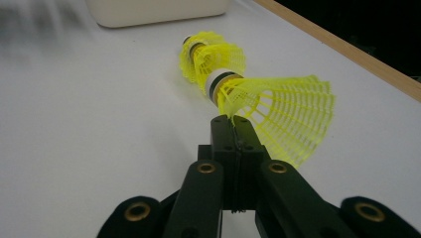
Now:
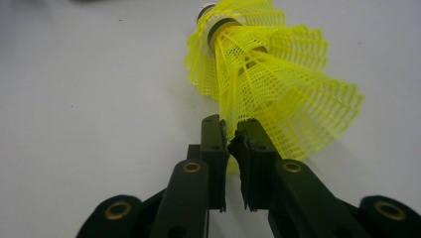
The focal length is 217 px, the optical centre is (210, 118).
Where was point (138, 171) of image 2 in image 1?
[151, 110]
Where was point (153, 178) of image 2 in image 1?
[159, 113]
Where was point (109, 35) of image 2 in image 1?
[130, 48]
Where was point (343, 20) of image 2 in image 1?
[266, 49]
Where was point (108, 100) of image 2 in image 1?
[133, 80]
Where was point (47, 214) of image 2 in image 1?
[106, 125]
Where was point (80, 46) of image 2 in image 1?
[113, 53]
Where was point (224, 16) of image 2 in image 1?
[197, 41]
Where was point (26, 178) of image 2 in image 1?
[92, 111]
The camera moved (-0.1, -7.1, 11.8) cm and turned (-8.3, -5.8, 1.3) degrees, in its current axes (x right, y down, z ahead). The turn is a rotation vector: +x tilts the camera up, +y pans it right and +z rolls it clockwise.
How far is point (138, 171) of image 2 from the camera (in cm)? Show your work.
Same point in image 1: (151, 110)
Lens distortion: small
With the camera's turn undone = (151, 110) rotated by (8.3, 5.8, -1.3) degrees = (173, 80)
Shift in y = 80 - 171 = -91 px
Pixels from centre = 80 - 118 = -38 px
Depth = (focal length * move down - pixels from centre * move ahead) / shift = (217 * (-7.1) - (-38) * 11.8) / (-91) = (-1540.7 - (-448.4)) / (-91) = -1092.3 / (-91) = 12.0 cm
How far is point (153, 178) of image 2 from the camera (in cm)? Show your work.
Same point in image 1: (159, 113)
Lens distortion: small
With the camera's turn undone = (159, 113) rotated by (8.3, 5.8, -1.3) degrees = (181, 82)
Shift in y = 82 - 178 = -96 px
Pixels from centre = 82 - 118 = -36 px
Depth = (focal length * move down - pixels from centre * move ahead) / shift = (217 * (-7.1) - (-36) * 11.8) / (-96) = (-1540.7 - (-424.8)) / (-96) = -1115.9 / (-96) = 11.6 cm
